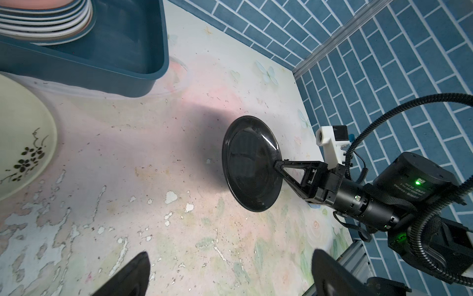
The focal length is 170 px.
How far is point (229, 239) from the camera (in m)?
0.31
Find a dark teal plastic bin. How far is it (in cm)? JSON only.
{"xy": [117, 61], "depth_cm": 28.4}
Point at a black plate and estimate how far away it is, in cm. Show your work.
Position in the image: (250, 148)
Opposite edges: (250, 116), (253, 211)
Size in pixels = sqrt((253 - 250)^2 + (211 - 116)^2) = 95 px
Actual size: about 15.0 cm
Distance = focal length * actual size / size in pixels = 170 * 15.0 / 95 = 26.8 cm
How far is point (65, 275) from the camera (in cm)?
18.1
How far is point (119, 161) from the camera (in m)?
0.24
